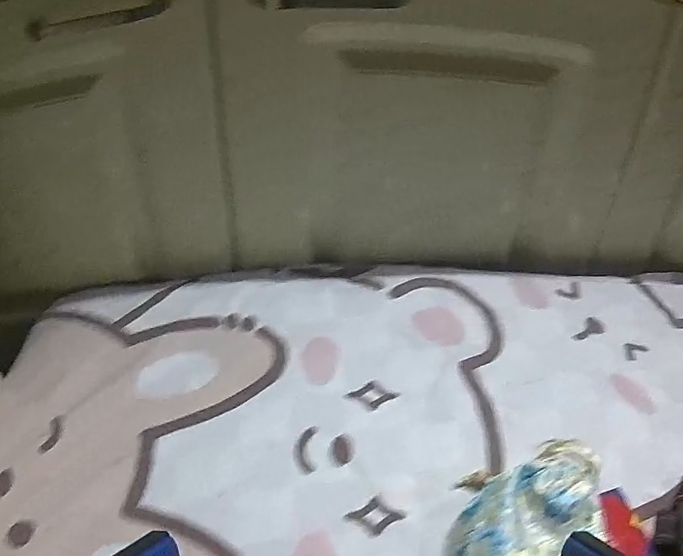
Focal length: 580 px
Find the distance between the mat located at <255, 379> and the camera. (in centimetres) That's 44.4cm.
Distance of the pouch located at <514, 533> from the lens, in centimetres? 29.9cm, roughly.
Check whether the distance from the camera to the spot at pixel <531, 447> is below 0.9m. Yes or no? yes
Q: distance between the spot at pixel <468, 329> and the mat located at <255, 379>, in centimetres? Around 18.4cm, point to point.
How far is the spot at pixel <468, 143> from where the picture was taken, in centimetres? I'd estimate 46.9cm.
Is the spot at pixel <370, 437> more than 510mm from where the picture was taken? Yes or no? no
